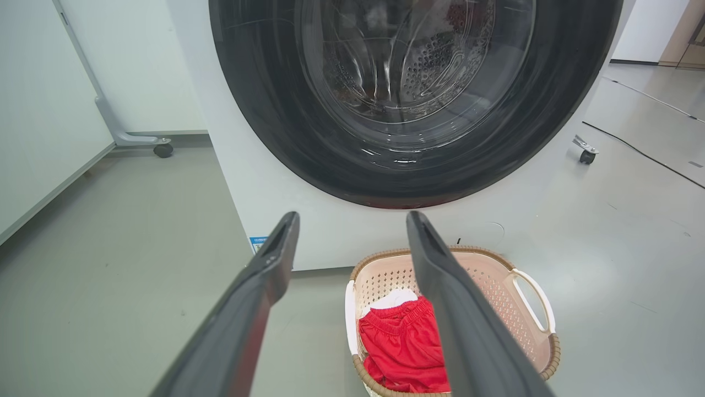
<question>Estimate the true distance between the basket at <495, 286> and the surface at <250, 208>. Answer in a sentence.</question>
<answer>The segment joining the basket at <495, 286> and the surface at <250, 208> has a length of 47.3 cm.</answer>
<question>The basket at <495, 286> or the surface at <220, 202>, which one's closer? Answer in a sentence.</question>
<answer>Between the basket at <495, 286> and the surface at <220, 202>, the nearer to the camera turns out to be the basket at <495, 286>.</answer>
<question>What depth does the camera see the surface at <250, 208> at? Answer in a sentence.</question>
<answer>From where the picture was taken, the surface at <250, 208> is about 49.0 cm away.</answer>
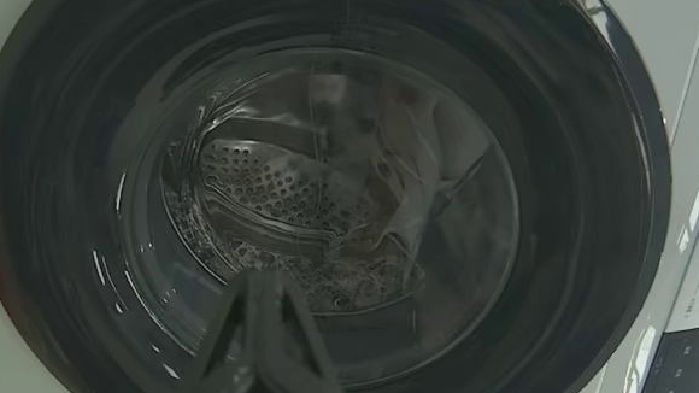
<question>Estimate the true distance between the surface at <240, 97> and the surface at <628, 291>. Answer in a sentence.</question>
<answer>The segment joining the surface at <240, 97> and the surface at <628, 291> has a length of 29.5 cm.</answer>
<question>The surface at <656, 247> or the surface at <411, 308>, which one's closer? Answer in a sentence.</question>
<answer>Between the surface at <656, 247> and the surface at <411, 308>, the nearer to the camera turns out to be the surface at <656, 247>.</answer>
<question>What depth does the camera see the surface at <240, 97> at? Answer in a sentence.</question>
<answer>From where the picture was taken, the surface at <240, 97> is about 42.5 cm away.</answer>
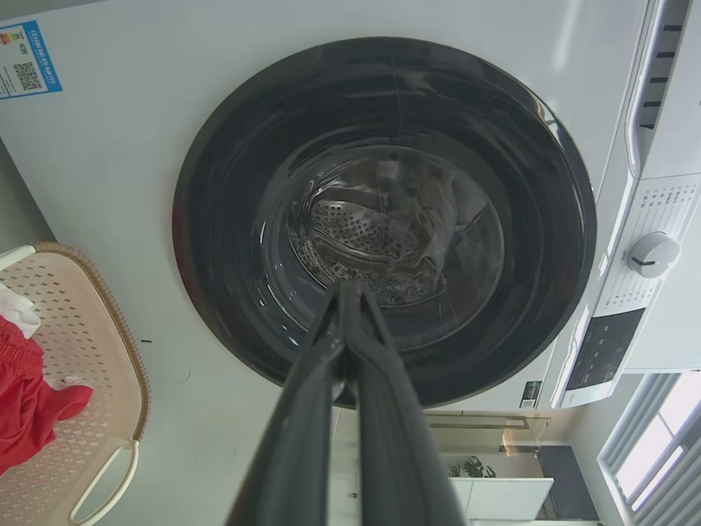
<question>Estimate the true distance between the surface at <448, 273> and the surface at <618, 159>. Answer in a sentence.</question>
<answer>The segment joining the surface at <448, 273> and the surface at <618, 159> has a length of 21.6 cm.</answer>
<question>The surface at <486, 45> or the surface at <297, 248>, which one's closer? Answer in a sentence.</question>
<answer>Between the surface at <486, 45> and the surface at <297, 248>, the nearer to the camera turns out to be the surface at <486, 45>.</answer>
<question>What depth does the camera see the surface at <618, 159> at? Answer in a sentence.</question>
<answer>From where the picture was taken, the surface at <618, 159> is about 36.9 cm away.</answer>
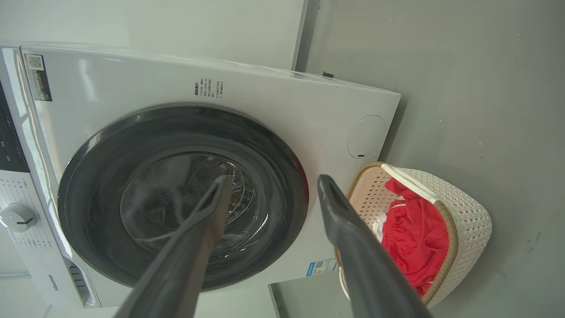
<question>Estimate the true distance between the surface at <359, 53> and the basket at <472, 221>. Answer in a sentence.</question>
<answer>The segment joining the surface at <359, 53> and the basket at <472, 221> has a length of 59.0 cm.</answer>
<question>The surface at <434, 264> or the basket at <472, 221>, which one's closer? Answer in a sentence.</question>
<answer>Between the surface at <434, 264> and the basket at <472, 221>, the nearer to the camera turns out to be the basket at <472, 221>.</answer>
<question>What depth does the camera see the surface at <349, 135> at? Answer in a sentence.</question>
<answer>From where the picture was taken, the surface at <349, 135> is about 51.0 cm away.</answer>
